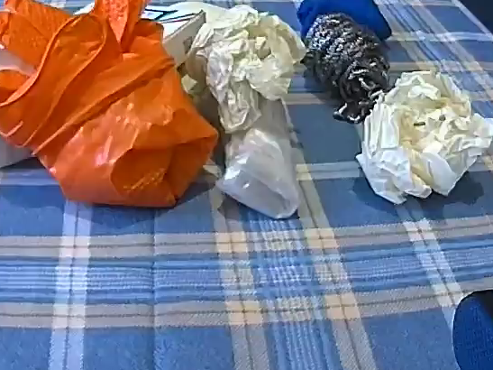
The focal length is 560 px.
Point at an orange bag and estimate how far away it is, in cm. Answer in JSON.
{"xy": [105, 116], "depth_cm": 22.6}
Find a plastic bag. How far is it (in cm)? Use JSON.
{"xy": [261, 178], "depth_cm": 23.6}
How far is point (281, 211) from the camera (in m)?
0.246
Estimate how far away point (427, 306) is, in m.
0.209
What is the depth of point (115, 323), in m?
0.199
